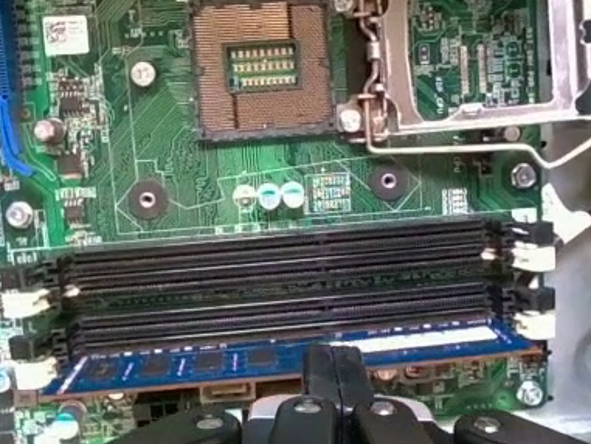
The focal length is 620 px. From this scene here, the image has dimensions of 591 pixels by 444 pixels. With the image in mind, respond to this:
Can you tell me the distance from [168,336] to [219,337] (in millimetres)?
16

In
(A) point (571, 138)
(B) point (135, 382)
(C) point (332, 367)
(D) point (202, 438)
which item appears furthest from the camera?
(A) point (571, 138)

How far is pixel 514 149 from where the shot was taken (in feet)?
0.573

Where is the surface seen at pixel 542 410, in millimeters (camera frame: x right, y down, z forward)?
(86, 66, 217)

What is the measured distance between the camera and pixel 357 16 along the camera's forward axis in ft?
0.593

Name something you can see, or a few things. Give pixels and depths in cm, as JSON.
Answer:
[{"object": "open CPU socket", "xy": [262, 69], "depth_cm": 18.4}, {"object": "ram", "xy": [256, 364], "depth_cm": 17.8}, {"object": "white latches", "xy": [532, 323], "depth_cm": 18.5}]

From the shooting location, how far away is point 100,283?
185 mm

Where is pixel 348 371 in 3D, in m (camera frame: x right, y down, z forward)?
(0.013, 0.036, 0.150)

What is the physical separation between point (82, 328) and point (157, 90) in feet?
0.248

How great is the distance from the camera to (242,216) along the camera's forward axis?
191mm

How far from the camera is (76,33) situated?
179 millimetres

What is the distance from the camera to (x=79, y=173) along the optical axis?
18.5 cm

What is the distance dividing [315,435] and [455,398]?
113 mm

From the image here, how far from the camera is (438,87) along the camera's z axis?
190mm

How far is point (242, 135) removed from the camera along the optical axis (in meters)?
0.185

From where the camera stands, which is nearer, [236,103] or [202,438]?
[202,438]

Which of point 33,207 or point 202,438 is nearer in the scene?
point 202,438
